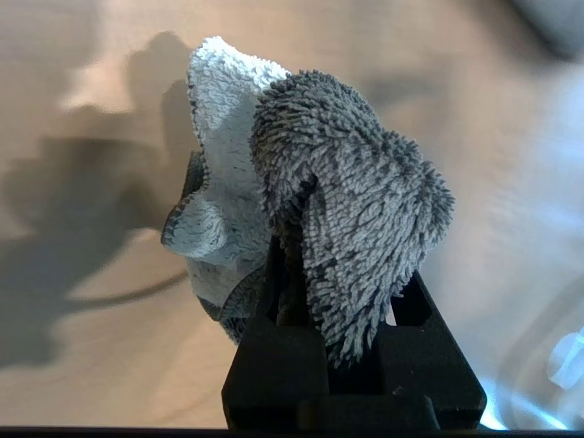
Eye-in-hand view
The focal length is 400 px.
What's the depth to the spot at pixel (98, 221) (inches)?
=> 9.4in
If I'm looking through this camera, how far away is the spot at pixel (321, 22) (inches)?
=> 10.3in
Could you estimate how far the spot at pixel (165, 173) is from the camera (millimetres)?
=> 251mm
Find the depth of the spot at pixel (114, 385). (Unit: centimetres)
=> 27.9cm
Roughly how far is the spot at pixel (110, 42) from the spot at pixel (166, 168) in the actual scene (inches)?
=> 3.0in
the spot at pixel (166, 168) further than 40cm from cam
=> no
